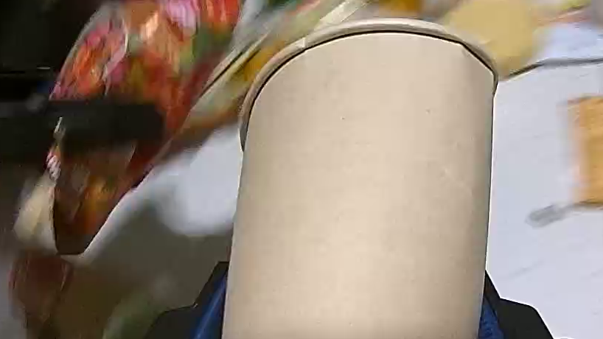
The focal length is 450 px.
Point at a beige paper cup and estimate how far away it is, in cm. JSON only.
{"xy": [357, 258], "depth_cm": 8.2}
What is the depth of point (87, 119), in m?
0.131
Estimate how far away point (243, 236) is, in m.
0.096
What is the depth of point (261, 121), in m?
0.106
